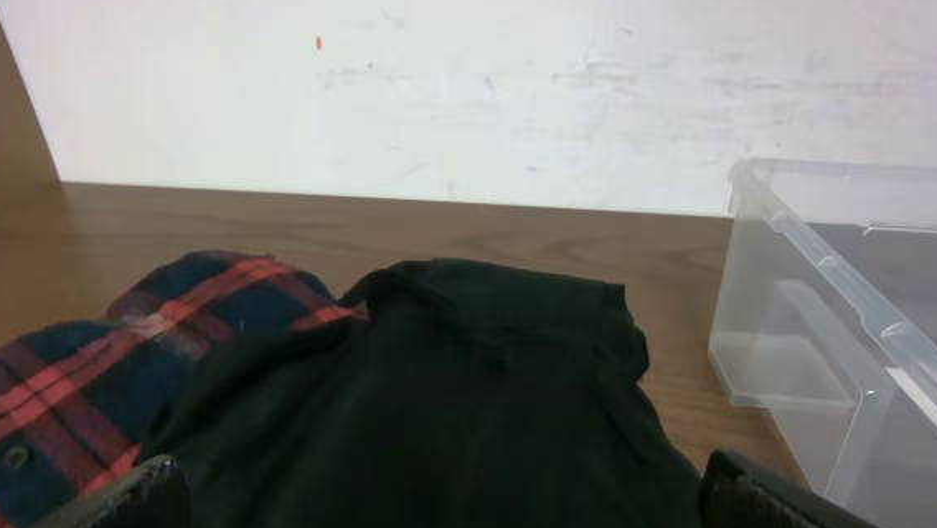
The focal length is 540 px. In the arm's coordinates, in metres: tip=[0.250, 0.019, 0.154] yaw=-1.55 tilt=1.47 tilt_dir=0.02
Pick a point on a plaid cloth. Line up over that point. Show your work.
Plaid cloth: at (25, 423)
Where the gripper would land: below the image
Offset right in the image ≈ -0.192 m
Offset up in the image ≈ 0.120 m
Image right, in the arm's axes = (cos(yaw), sin(yaw)) = (cos(-1.55), sin(-1.55)) = (0.021, -1.000)
Image up, in the arm's axes = (-sin(yaw), cos(yaw)) = (1.000, 0.021)
Move = offset right × image right + offset up × image up = -0.192 × (0.021, -1.000) + 0.120 × (1.000, 0.021) = (0.116, 0.195) m
Target = tip + move = (0.250, 0.019) + (0.116, 0.195) = (0.366, 0.214) m
Distance to move = √(0.116² + 0.195²) = 0.227 m
Lined up to begin with (within 0.02 m)? 0.227 ≥ 0.02, so no
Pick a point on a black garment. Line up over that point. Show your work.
Black garment: at (428, 449)
Where the gripper would land: below the image
Offset right in the image ≈ 0.001 m
Offset up in the image ≈ 0.117 m
Image right, in the arm's axes = (cos(yaw), sin(yaw)) = (cos(-1.55), sin(-1.55)) = (0.021, -1.000)
Image up, in the arm's axes = (-sin(yaw), cos(yaw)) = (1.000, 0.021)
Move = offset right × image right + offset up × image up = 0.001 × (0.021, -1.000) + 0.117 × (1.000, 0.021) = (0.117, 0.001) m
Target = tip + move = (0.250, 0.019) + (0.117, 0.001) = (0.367, 0.020) m
Distance to move = √(0.117² + 0.001²) = 0.117 m
Lined up to begin with (within 0.02 m)? 0.117 ≥ 0.02, so no
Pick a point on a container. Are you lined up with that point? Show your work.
Container: at (835, 320)
Where the gripper would land: below the image
Offset right in the image ≈ 0.182 m
Offset up in the image ≈ 0.132 m
Image right, in the arm's axes = (cos(yaw), sin(yaw)) = (cos(-1.55), sin(-1.55)) = (0.021, -1.000)
Image up, in the arm's axes = (-sin(yaw), cos(yaw)) = (1.000, 0.021)
Move = offset right × image right + offset up × image up = 0.182 × (0.021, -1.000) + 0.132 × (1.000, 0.021) = (0.136, -0.179) m
Target = tip + move = (0.250, 0.019) + (0.136, -0.179) = (0.386, -0.160) m
Distance to move = √(0.136² + (-0.179)²) = 0.225 m
Lined up (within 0.02 m)? 0.225 ≥ 0.02, so no
